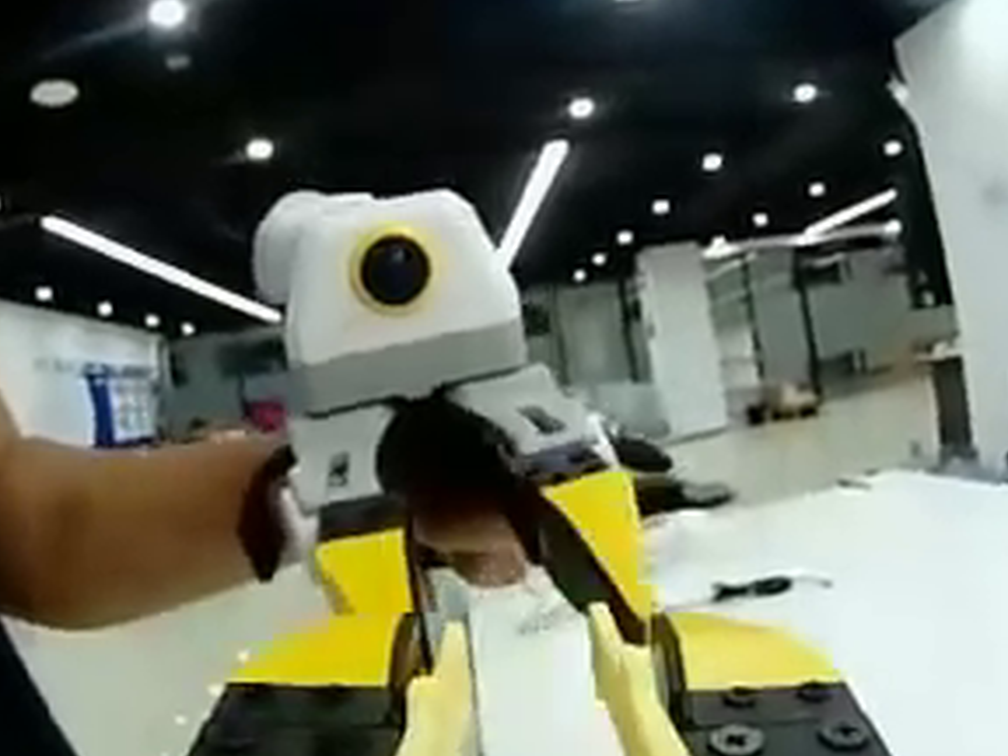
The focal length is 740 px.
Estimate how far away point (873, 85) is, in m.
4.023
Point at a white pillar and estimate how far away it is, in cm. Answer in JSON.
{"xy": [673, 278], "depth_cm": 565.9}
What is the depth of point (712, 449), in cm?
557.9
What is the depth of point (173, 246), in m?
5.111
